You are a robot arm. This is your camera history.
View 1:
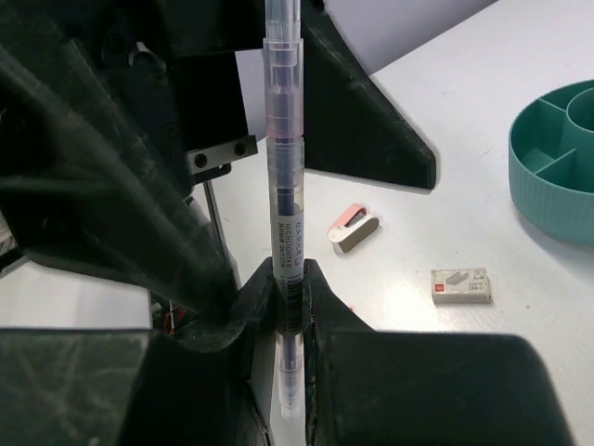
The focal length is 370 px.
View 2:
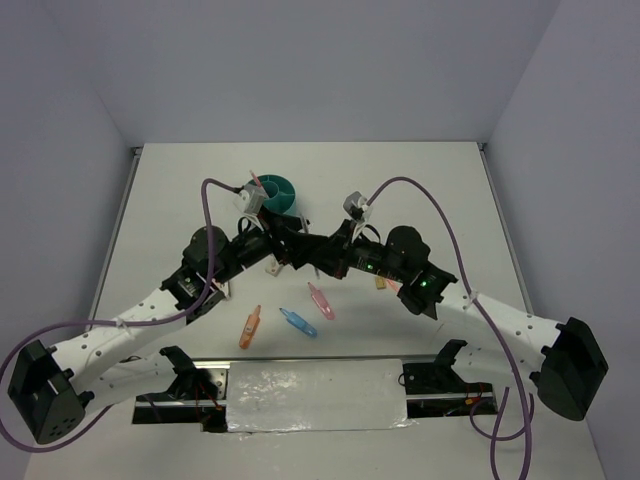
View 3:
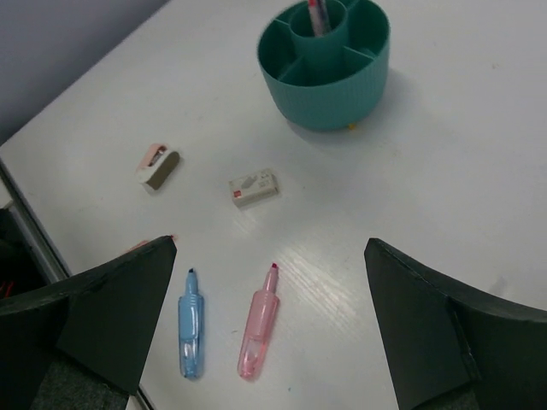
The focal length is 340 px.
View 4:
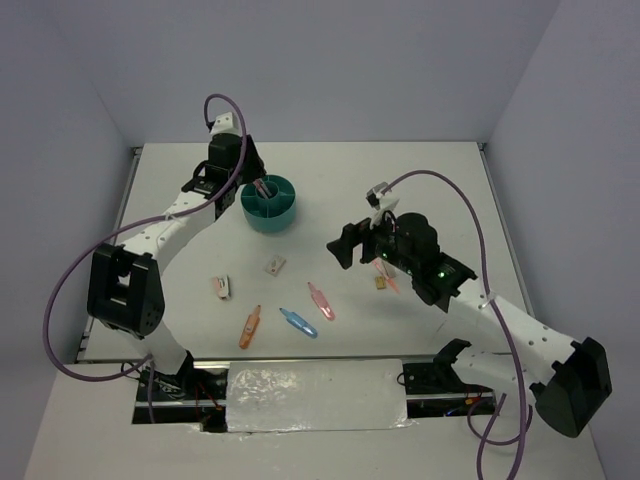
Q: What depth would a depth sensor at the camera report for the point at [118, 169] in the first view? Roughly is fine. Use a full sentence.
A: The z-distance from the camera to the point at [118, 169] in the first view is 79mm.
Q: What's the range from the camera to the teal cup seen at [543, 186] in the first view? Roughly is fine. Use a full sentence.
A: The distance from the camera to the teal cup seen at [543, 186] in the first view is 312mm.
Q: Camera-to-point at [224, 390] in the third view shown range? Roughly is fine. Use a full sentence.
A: In camera coordinates, the point at [224, 390] in the third view shown has a depth of 329mm.
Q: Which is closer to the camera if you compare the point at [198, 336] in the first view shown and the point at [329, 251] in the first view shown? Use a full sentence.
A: Out of the point at [198, 336] in the first view shown and the point at [329, 251] in the first view shown, closest to the camera is the point at [198, 336] in the first view shown.
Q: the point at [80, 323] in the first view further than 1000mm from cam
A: no
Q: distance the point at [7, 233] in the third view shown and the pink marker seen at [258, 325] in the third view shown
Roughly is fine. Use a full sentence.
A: Measured point to point, the point at [7, 233] in the third view shown and the pink marker seen at [258, 325] in the third view shown are 406mm apart.
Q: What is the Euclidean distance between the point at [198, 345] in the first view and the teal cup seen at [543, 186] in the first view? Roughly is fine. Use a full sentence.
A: The Euclidean distance from the point at [198, 345] in the first view to the teal cup seen at [543, 186] in the first view measures 339mm.
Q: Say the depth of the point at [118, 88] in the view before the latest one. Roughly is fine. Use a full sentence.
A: The camera sees the point at [118, 88] in the view before the latest one at a depth of 578mm.
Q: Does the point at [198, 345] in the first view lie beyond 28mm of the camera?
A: yes
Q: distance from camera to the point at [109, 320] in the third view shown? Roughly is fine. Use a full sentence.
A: Measured from the camera, the point at [109, 320] in the third view shown is 95mm away.
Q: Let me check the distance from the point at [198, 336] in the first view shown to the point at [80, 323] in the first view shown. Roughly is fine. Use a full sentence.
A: Measured point to point, the point at [198, 336] in the first view shown and the point at [80, 323] in the first view shown are 638mm apart.
